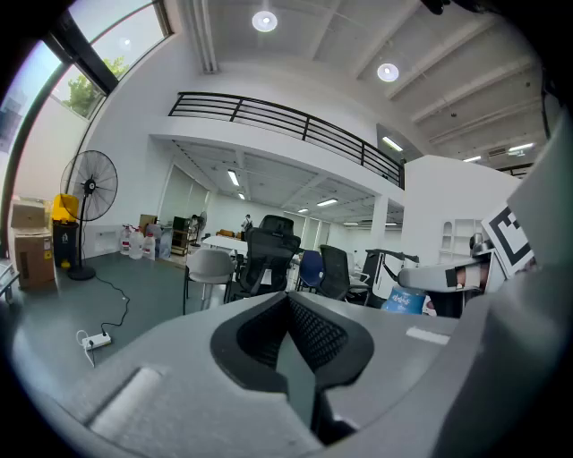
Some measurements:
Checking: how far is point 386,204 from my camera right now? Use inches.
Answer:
115.3
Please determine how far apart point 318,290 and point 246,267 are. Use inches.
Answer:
35.8
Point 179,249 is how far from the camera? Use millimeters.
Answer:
3383
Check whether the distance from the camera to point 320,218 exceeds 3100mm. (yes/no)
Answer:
Yes.
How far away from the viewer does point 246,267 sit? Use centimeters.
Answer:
132.3
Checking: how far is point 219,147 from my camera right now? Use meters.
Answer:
2.772
